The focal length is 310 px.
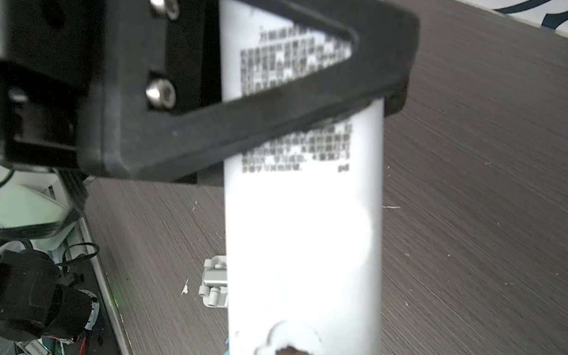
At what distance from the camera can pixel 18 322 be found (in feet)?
1.011

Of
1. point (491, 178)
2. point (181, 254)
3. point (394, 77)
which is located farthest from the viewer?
point (181, 254)

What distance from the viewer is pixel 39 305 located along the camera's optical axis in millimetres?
320

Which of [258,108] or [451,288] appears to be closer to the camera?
[258,108]

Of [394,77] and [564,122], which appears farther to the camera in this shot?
[564,122]

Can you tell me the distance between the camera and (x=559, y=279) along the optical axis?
1.017 feet

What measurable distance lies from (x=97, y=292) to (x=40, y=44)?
47.9cm

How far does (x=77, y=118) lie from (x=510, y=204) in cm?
41.9

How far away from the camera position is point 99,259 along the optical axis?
1.594 feet

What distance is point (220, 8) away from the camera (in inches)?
3.89

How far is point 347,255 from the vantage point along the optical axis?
0.279ft

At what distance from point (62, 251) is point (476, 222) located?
2.070 feet

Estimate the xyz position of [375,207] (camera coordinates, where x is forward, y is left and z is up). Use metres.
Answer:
(0.086, -0.025, -0.008)

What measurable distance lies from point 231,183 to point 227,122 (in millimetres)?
21

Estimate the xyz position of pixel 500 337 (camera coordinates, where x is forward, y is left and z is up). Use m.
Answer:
(0.294, -0.209, -0.146)

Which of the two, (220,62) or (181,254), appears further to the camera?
(181,254)

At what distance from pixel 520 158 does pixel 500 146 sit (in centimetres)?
2.5

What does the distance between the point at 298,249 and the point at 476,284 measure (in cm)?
32.0

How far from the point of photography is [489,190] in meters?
0.376

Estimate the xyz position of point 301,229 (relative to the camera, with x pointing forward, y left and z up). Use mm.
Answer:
(88, -5, -14)

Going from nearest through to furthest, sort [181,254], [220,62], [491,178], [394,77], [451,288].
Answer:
[394,77] → [220,62] → [451,288] → [491,178] → [181,254]

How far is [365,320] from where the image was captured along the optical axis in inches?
3.30

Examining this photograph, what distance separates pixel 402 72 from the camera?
0.079 metres
